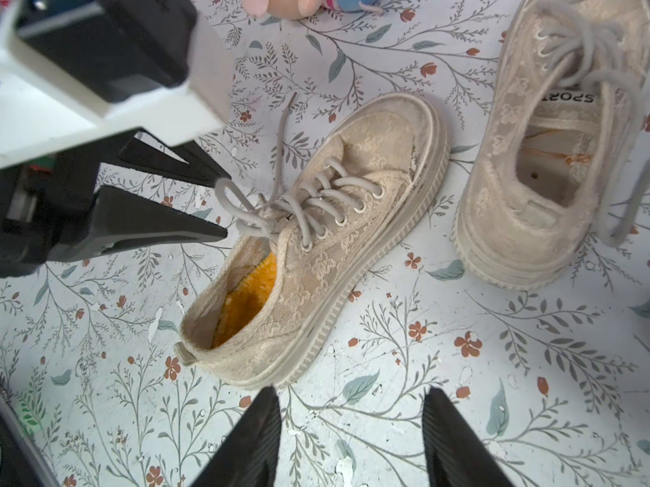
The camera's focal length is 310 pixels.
the orange insole @ (246, 296) fingertip range (centimeters) ... 15
